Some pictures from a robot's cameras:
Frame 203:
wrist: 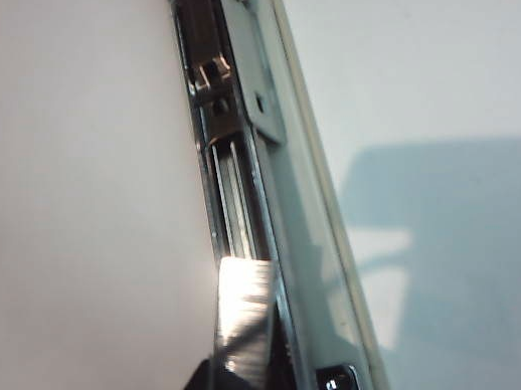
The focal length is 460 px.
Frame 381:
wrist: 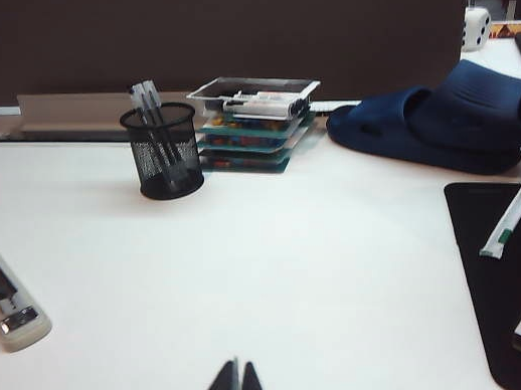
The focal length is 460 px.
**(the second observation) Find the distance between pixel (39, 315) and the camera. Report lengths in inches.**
15.9

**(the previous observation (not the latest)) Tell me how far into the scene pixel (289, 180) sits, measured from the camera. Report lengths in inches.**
5.3

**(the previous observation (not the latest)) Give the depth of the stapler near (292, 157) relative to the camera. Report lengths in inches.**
5.4

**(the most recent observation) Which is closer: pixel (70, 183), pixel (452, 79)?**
pixel (452, 79)

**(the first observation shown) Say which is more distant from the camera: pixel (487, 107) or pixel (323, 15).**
pixel (323, 15)

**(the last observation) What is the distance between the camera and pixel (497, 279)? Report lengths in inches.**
15.1

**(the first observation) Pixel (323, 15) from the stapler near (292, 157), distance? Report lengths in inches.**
2.0

